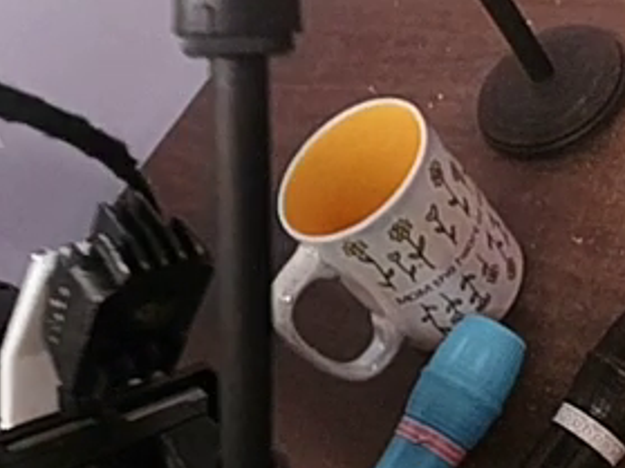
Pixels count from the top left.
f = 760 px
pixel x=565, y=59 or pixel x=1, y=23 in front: Pixel x=565, y=59.
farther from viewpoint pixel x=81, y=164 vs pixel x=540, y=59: Pixel x=81, y=164.
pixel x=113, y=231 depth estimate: 17.6cm.
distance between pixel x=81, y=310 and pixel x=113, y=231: 2.0cm.
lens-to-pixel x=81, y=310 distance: 17.4cm.
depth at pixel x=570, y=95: 44.9cm.
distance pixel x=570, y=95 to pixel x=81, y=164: 56.6cm.
